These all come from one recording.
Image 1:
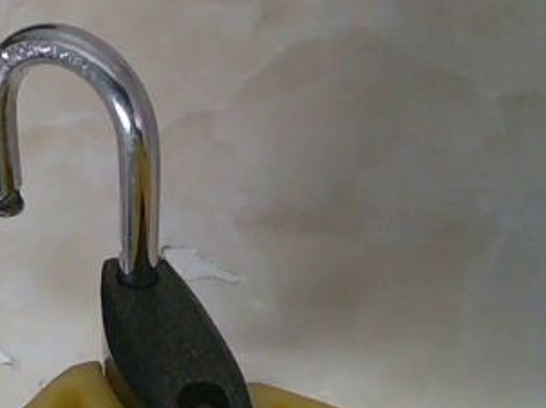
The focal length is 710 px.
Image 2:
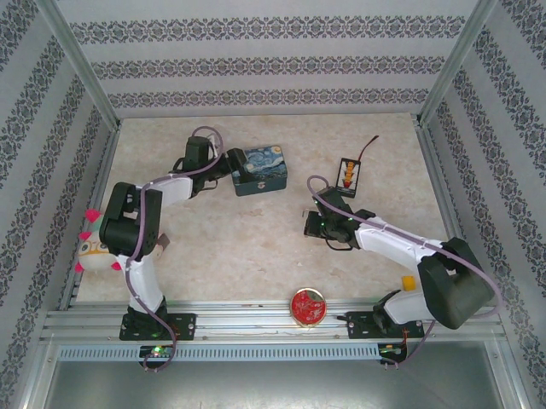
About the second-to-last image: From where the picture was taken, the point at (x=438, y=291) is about 0.134 m away.
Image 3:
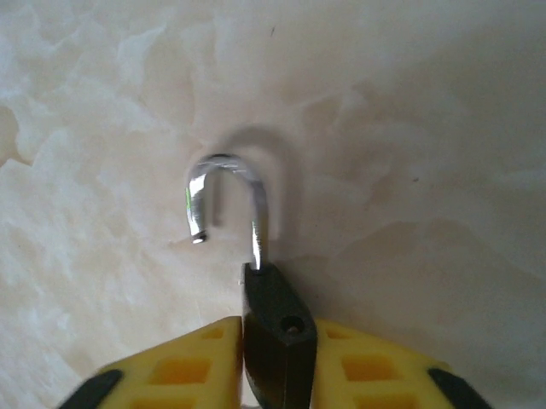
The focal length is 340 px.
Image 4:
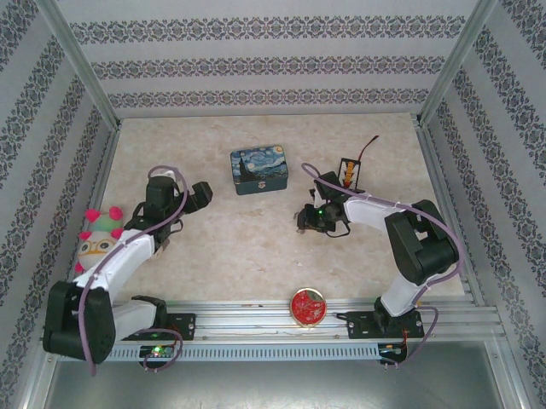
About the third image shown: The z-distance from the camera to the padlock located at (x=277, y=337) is 0.073 m.
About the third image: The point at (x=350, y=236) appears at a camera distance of 0.085 m.
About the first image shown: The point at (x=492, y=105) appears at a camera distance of 0.129 m.
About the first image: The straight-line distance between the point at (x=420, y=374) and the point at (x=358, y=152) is 0.041 m.
